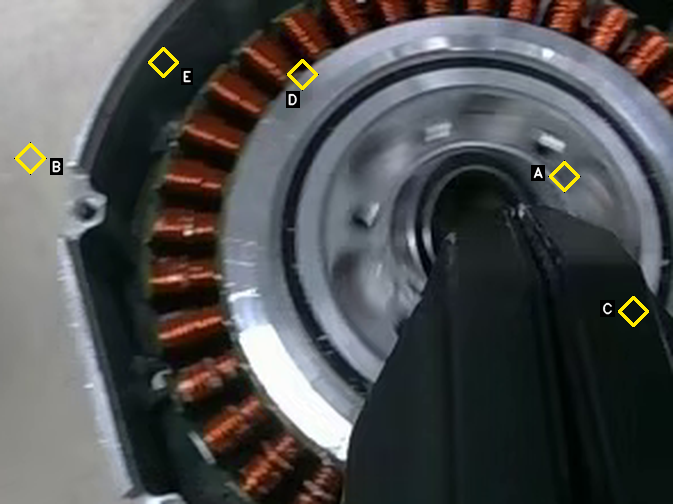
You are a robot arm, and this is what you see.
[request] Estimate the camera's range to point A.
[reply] ~10.9 cm
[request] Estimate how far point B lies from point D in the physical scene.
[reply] ~4.5 cm
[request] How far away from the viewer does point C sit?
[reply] ~6.9 cm
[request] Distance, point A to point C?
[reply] ~4.2 cm
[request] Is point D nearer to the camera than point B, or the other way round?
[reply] Point D
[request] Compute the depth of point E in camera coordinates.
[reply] ~10.8 cm
